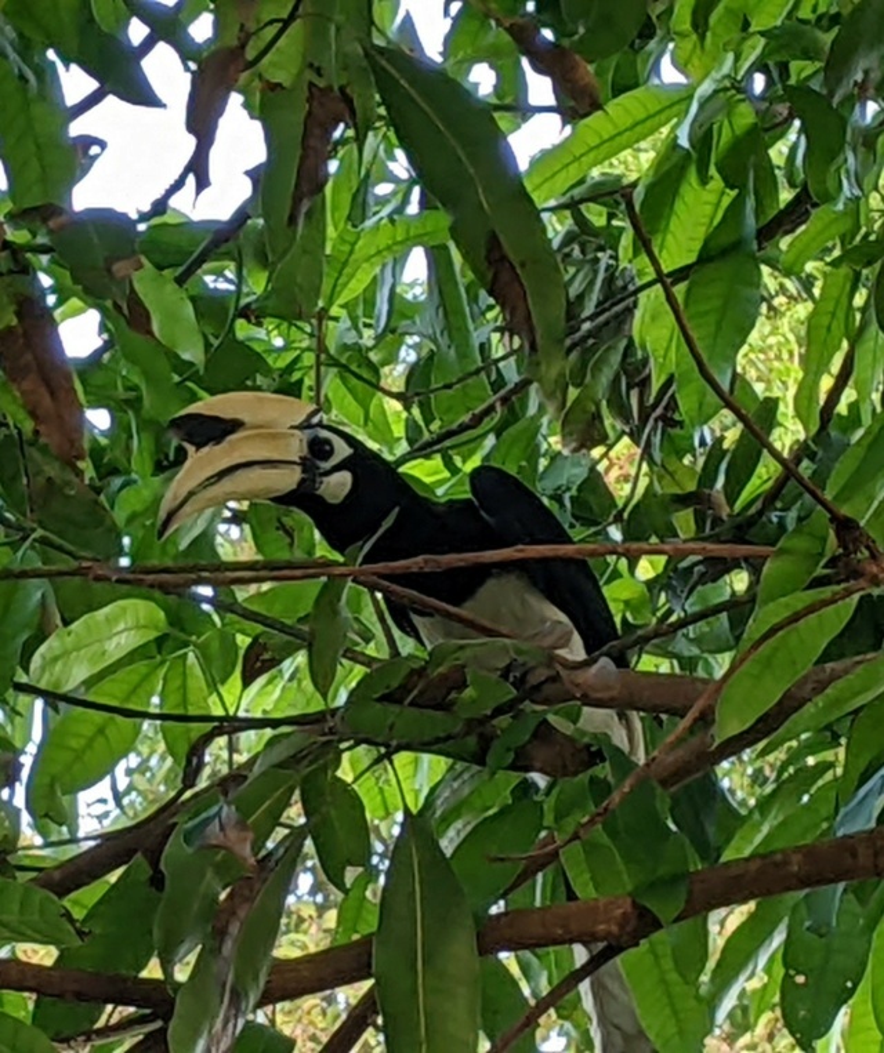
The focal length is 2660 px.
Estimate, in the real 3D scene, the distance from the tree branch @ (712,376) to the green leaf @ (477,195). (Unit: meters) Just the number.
0.21
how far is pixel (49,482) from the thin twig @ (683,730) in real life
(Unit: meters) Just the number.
0.63
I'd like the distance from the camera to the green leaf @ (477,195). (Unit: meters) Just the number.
1.90
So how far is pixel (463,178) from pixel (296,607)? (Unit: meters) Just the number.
0.73
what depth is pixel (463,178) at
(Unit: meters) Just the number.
1.90
